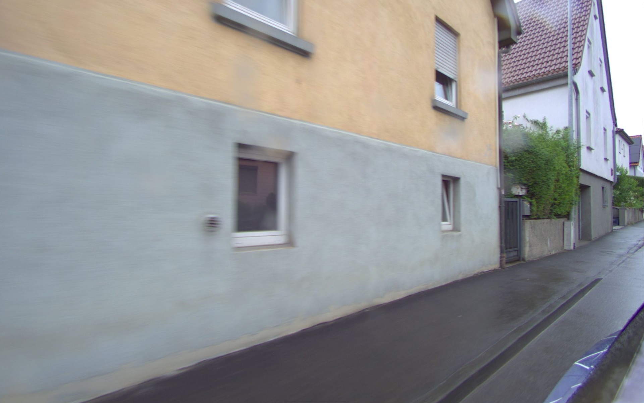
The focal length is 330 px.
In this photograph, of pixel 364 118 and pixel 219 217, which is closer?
pixel 219 217

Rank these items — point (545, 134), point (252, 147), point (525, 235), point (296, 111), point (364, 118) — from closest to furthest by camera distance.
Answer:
point (252, 147)
point (296, 111)
point (364, 118)
point (525, 235)
point (545, 134)

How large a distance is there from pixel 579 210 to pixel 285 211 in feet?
39.3

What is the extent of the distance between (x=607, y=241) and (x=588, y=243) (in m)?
1.13

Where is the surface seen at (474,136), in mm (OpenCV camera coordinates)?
(2881, -1176, 6331)

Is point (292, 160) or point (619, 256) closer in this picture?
point (292, 160)

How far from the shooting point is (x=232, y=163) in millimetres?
2931

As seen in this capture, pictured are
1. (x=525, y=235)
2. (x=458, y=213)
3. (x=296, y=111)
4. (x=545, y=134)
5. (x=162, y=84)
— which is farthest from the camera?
(x=545, y=134)

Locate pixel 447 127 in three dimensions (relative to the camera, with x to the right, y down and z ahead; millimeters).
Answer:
(2085, -1185, 5575)

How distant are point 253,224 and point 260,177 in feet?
1.50

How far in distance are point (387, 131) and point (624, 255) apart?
9.14 metres

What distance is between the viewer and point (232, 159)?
294 centimetres

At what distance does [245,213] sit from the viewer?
3.20m

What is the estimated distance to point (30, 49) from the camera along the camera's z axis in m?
2.05

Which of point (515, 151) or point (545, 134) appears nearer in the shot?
point (515, 151)

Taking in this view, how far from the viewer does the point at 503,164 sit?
27.2ft

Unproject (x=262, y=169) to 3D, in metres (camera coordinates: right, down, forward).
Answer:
(-0.60, -0.31, 3.34)

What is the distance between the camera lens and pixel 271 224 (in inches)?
135

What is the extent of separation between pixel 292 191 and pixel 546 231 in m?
8.23

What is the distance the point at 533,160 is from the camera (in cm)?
819

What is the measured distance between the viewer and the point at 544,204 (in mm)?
8591

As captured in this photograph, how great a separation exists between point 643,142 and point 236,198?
63.8 metres

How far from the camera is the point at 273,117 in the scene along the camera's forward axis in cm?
321
